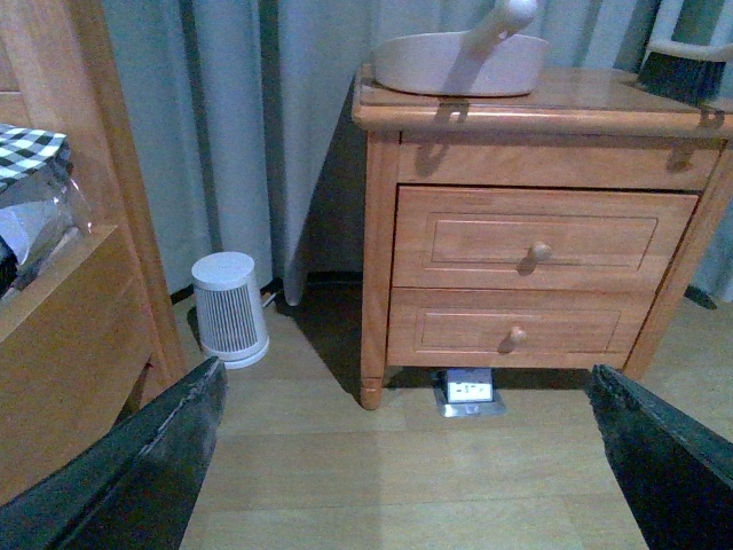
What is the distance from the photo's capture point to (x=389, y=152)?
0.548 m

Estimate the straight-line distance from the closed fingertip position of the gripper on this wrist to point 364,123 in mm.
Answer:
468

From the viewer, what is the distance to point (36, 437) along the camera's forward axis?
0.348 m

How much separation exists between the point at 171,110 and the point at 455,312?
0.594 m

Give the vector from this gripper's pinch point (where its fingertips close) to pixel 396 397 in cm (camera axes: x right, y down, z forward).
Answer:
(4.5, 18.2, 70.2)

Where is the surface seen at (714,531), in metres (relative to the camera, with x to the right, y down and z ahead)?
(0.053, 0.038, 0.069)

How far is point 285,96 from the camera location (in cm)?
78.2

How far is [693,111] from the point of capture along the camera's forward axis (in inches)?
20.91

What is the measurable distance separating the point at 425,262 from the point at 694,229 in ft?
1.176

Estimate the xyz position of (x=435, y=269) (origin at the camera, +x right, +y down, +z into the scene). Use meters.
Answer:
(0.097, -0.016, 0.634)

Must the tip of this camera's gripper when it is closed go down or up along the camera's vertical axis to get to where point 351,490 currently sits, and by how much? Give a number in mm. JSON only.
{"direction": "down", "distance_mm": 281}

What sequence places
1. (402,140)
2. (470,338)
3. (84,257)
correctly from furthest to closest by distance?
(470,338)
(402,140)
(84,257)

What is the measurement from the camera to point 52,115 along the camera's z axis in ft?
1.535

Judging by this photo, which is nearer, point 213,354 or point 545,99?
point 545,99

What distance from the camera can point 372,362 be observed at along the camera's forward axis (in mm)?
730

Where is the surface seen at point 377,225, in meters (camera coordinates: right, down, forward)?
(0.015, -0.073, 0.597)

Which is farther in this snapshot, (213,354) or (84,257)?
(213,354)

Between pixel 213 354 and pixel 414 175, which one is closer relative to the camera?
pixel 414 175

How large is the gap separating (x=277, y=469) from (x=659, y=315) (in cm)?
61.3

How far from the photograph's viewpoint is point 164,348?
622 mm

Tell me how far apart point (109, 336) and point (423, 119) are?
0.413 meters

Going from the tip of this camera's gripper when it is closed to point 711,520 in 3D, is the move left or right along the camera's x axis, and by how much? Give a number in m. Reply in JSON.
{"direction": "right", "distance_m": 0.044}

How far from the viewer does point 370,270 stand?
0.636 m

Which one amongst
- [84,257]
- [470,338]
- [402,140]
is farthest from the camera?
[470,338]

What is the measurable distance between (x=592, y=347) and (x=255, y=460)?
54.8cm

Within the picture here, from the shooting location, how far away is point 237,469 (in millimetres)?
685

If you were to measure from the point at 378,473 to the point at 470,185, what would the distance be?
17.22 inches
